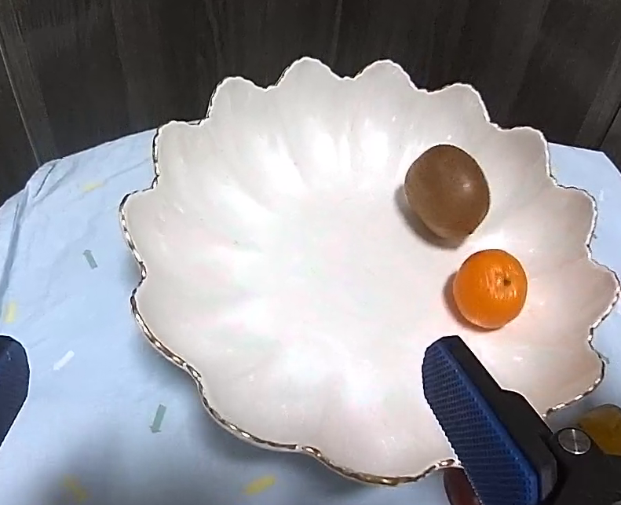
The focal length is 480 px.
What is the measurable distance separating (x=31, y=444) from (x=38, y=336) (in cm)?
6.7

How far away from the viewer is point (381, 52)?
607 millimetres

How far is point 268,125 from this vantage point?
0.323 metres

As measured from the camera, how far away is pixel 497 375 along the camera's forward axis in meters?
0.264

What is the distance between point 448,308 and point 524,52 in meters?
0.336

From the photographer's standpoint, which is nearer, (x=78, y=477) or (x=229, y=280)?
(x=78, y=477)

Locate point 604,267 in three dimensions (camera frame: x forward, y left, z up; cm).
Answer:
(25.5, -18.1, -1.4)

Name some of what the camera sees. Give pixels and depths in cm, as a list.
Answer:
- mandarin (490, 288): 27.1 cm
- brown kiwi (447, 190): 30.1 cm
- white scalloped plate (294, 265): 30.4 cm
- light blue cloth (90, 422): 22.4 cm

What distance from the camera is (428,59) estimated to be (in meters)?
0.561

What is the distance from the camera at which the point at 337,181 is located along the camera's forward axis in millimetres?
345

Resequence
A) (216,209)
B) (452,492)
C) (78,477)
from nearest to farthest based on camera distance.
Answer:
1. (78,477)
2. (452,492)
3. (216,209)

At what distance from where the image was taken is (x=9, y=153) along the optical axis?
14.92 inches

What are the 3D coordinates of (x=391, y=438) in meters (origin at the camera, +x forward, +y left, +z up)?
(0.233, -0.044, -0.095)

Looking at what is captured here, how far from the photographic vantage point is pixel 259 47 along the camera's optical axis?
54.4 centimetres

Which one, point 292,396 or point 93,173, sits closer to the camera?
point 292,396

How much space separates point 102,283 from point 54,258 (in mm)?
40

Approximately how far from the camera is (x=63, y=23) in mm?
338

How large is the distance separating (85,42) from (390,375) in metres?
0.370
